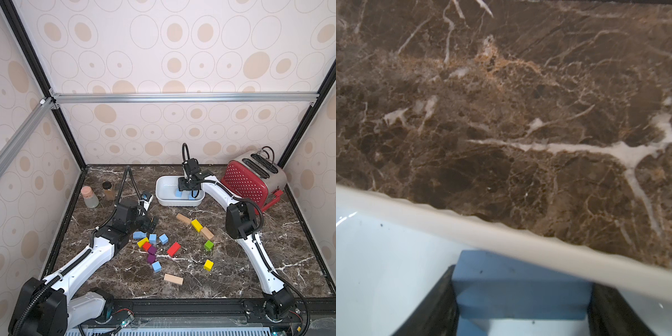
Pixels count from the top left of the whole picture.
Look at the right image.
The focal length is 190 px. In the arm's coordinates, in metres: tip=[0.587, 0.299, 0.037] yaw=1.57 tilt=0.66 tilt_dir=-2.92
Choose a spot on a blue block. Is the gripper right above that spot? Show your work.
Blue block: at (521, 279)
Spot straight below the gripper: (523, 273)
Error right in the image ≈ 0.003 m
Error up in the image ≈ 0.006 m (measured in the arm's xy plane; from this camera angle, the point appears below the landing spot)
Image right, in the arm's axes = (cos(yaw), sin(yaw)) = (cos(1.57), sin(1.57)) = (0.001, 1.000)
Image up, in the arm's axes = (-sin(yaw), cos(yaw)) = (-1.000, 0.001)
Move = error right × image right + error up × image up = 0.003 × (0.001, 1.000) + 0.006 × (-1.000, 0.001) = (-0.006, 0.003) m
Goal = tip + move = (0.587, 0.299) + (-0.006, 0.003) = (0.581, 0.302) m
Length of the move = √((-0.006)² + 0.003²) = 0.007 m
Lined up (within 0.02 m)? 0.007 < 0.02, so yes
